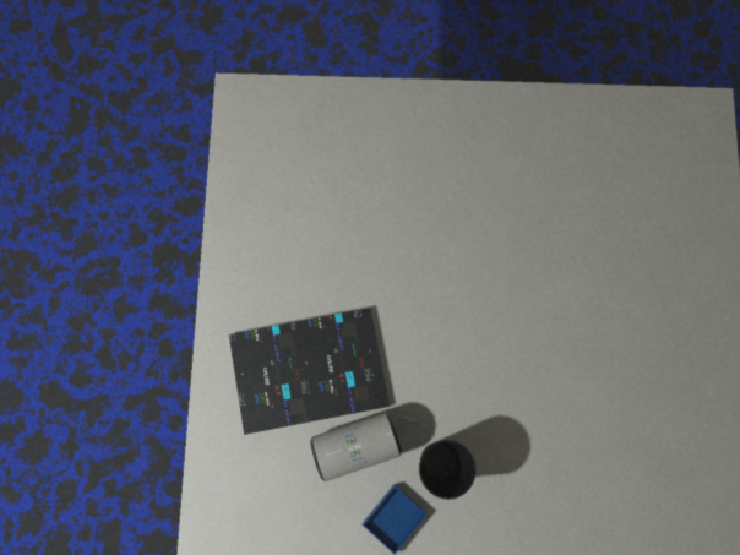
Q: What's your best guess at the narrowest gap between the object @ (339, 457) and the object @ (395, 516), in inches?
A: 1.6
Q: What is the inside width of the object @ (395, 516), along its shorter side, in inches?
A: 2.3
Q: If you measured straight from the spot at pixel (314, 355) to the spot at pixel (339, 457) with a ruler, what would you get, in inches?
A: 6.3
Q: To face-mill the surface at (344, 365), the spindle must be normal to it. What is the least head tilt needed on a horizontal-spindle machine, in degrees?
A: 90
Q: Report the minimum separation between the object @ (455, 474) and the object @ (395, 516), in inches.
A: 1.5
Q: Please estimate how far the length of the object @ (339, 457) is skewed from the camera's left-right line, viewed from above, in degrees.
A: 18
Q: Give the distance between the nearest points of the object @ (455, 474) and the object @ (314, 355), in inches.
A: 3.1
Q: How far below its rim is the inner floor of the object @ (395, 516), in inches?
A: 0.5
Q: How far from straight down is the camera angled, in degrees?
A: 9
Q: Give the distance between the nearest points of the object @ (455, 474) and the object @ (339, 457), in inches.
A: 1.1
